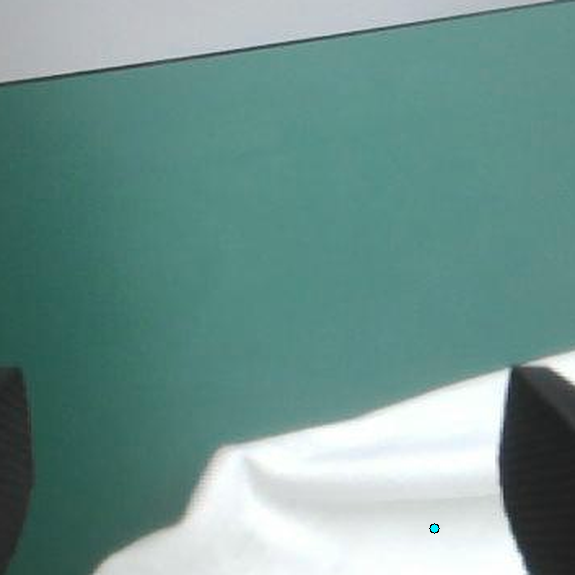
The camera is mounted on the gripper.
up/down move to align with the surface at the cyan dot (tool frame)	Down by 0.10 m.
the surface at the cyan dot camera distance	0.24 m.
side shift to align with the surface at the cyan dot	Right by 0.05 m.
